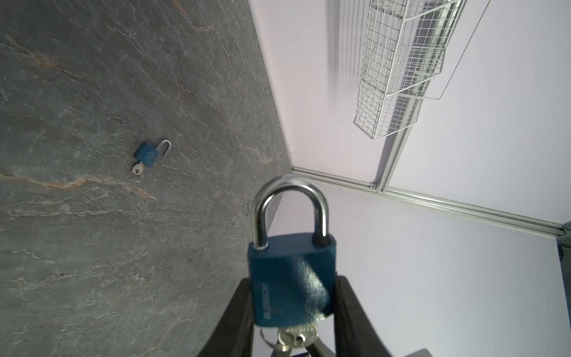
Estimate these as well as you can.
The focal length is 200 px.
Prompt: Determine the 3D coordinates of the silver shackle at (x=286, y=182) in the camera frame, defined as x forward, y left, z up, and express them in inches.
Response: (3.0, 0.0, -0.1)

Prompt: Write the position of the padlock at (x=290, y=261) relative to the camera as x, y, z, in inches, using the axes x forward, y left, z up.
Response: (3.1, 0.0, -1.2)

